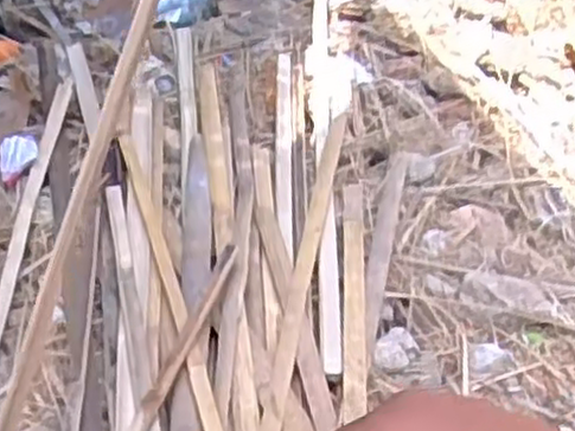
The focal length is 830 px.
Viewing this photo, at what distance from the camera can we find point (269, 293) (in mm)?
962

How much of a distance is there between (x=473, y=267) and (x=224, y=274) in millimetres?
324

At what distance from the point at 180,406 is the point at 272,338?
0.138m

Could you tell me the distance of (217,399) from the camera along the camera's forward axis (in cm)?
82.9

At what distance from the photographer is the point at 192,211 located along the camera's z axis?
1.035 meters

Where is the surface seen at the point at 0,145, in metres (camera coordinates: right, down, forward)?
(-0.376, -0.093, 1.082)

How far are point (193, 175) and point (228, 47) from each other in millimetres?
351

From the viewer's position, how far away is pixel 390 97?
1253mm

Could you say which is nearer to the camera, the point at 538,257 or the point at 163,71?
the point at 538,257

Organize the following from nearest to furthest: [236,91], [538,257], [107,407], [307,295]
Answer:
[107,407], [307,295], [538,257], [236,91]

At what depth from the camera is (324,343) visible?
0.901m

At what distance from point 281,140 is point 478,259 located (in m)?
0.318

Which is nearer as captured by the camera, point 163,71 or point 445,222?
point 445,222

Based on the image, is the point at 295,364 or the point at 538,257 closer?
the point at 295,364

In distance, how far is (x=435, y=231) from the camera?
107.5 centimetres

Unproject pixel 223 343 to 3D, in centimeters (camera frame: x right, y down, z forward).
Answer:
(-6.8, 13.6, 87.6)

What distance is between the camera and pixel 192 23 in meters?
1.371

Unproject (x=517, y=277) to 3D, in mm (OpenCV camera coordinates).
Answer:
(280, 76, 1021)

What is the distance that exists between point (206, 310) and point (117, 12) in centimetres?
69.8

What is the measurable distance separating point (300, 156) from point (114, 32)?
1.413 ft

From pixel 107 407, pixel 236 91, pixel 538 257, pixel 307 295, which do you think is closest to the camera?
pixel 107 407

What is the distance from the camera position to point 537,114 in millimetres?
1261

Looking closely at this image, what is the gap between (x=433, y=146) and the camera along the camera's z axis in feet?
3.875
